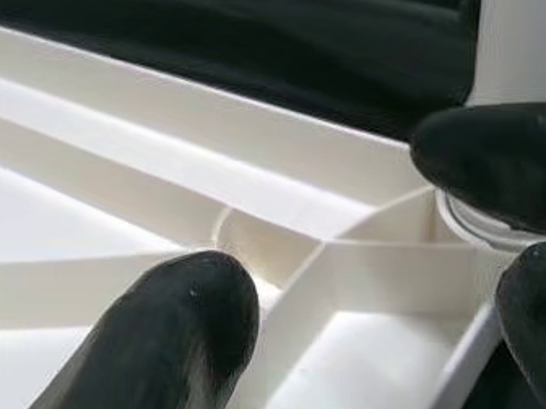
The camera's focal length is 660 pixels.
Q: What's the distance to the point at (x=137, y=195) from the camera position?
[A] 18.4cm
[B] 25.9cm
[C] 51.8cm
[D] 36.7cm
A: B
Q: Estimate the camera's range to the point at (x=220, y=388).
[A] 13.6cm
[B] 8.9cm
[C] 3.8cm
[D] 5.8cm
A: B
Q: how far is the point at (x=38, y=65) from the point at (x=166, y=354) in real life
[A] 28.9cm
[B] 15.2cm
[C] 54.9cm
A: A
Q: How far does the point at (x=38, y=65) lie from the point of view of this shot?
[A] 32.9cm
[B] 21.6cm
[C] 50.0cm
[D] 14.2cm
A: A
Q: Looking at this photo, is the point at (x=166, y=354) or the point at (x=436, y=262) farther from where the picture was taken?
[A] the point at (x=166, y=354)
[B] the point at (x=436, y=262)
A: B
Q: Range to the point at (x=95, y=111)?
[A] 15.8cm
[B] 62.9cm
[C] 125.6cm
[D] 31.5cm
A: D
